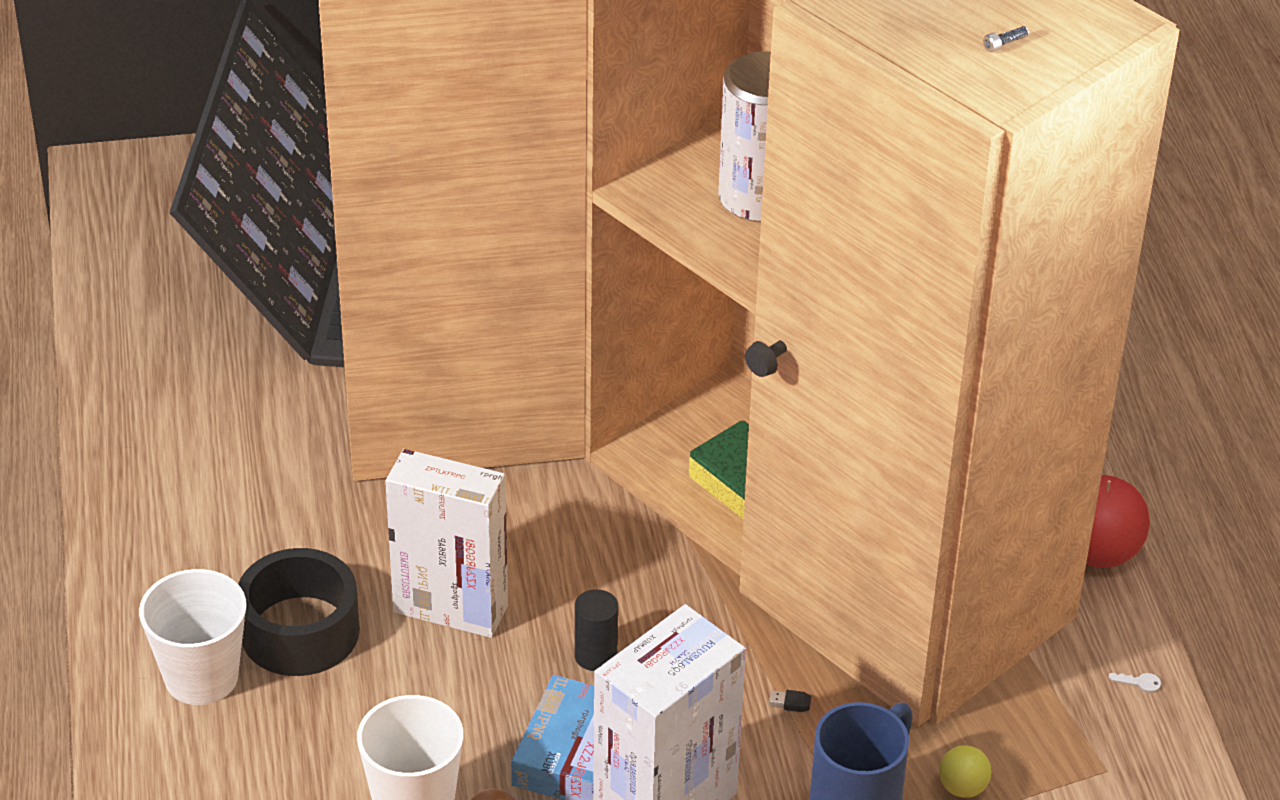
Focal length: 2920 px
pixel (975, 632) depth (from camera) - 2.27 m.
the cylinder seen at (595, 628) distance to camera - 2.31 m.
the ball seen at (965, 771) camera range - 2.23 m.
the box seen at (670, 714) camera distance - 2.10 m.
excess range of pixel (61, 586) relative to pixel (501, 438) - 1.19 m.
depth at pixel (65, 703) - 3.53 m.
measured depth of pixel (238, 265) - 2.54 m.
